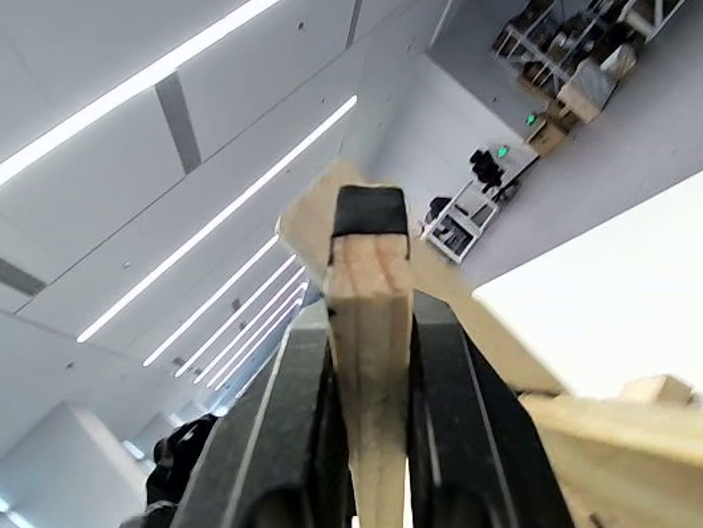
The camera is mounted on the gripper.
How far off is the point at 655,394 from whoever took this picture?
Answer: 22.1 centimetres
How far off is the point at 340,398 from whoever took this picture?
Answer: 7.1 centimetres
How far off is the point at 383,491 from whoever took this picture?
Answer: 8.9 centimetres
How far off is the point at 506,422 from whoever took this picture?
Answer: 5.8 centimetres
How far off is the point at 354,388 from whoever took this picture?
Answer: 7.0 centimetres
How far off is the point at 368,324 from whoever took this picture?
Answer: 6.4 centimetres
